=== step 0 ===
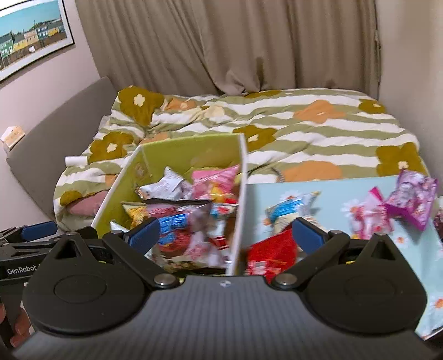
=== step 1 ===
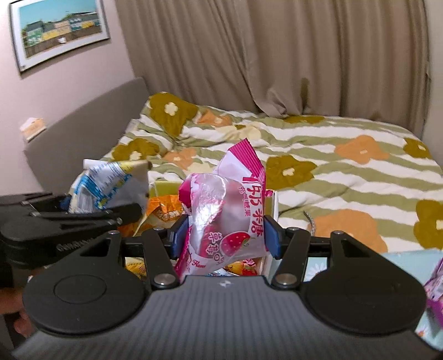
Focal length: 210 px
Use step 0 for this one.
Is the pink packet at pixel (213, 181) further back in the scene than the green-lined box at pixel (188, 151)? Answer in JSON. {"answer": false}
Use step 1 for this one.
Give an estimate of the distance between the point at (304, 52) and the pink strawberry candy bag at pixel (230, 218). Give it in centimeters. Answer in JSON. {"answer_cm": 114.4}
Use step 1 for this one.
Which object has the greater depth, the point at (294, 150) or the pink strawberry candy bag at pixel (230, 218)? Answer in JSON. {"answer": "point at (294, 150)"}
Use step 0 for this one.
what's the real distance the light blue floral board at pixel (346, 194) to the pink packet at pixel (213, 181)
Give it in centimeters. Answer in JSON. {"answer_cm": 27.9}
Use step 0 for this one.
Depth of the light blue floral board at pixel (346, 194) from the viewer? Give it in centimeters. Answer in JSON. {"answer_cm": 37.8}
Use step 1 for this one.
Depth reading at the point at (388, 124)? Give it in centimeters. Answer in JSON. {"answer_cm": 91.3}
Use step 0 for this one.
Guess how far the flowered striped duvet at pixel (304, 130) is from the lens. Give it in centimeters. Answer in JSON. {"answer_cm": 83.1}
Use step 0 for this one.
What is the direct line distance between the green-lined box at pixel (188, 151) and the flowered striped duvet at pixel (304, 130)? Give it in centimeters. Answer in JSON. {"answer_cm": 59.4}
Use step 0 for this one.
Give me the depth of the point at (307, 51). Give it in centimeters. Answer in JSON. {"answer_cm": 108.0}
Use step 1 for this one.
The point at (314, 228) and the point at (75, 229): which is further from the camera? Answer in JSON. {"answer": "point at (314, 228)"}
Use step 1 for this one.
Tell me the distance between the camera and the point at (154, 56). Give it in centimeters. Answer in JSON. {"answer_cm": 130.2}
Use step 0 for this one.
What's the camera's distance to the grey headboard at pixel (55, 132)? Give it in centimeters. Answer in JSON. {"answer_cm": 87.9}
